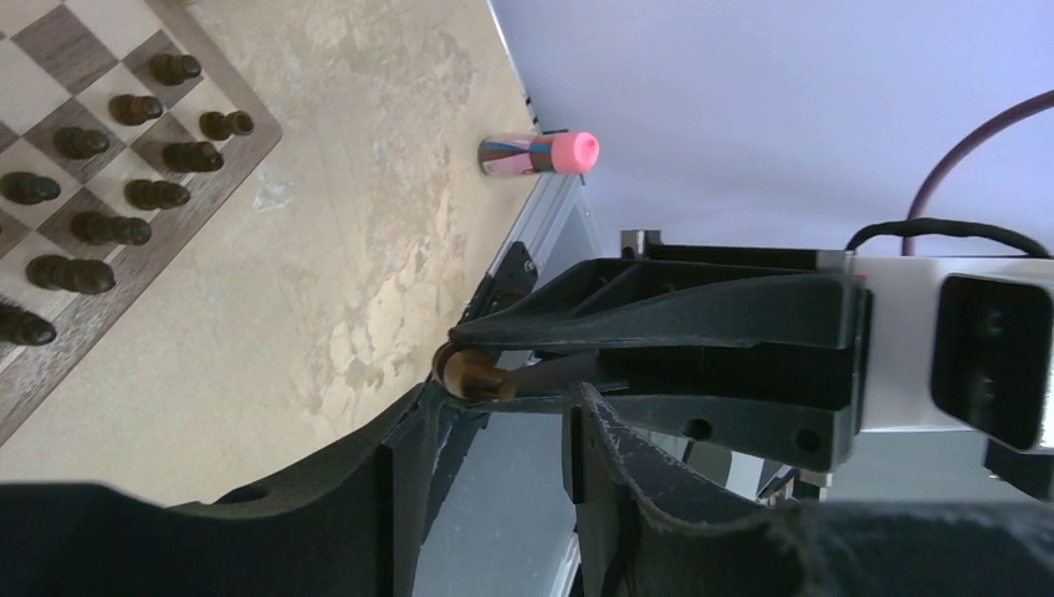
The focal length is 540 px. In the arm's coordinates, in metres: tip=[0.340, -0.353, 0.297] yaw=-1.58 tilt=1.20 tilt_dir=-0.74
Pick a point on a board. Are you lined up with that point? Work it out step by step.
Board: at (78, 44)
Going straight down, the gripper lands at: (463, 387)
Offset right in the image ≈ -0.002 m
Offset up in the image ≈ 0.143 m
Image right, in the arm's axes = (cos(yaw), sin(yaw)) = (cos(-1.58), sin(-1.58)) = (-0.009, -1.000)
Image up, in the arm's axes = (-sin(yaw), cos(yaw)) = (1.000, -0.009)
Move = offset right × image right + offset up × image up = -0.002 × (-0.009, -1.000) + 0.143 × (1.000, -0.009) = (0.143, 0.001) m
New position = tip + move = (0.340, -0.353) + (0.143, 0.001) = (0.483, -0.352) m
Distance to move = √(0.143² + 0.001²) = 0.143 m
Lined up (within 0.02 m)? 0.143 ≥ 0.02, so no
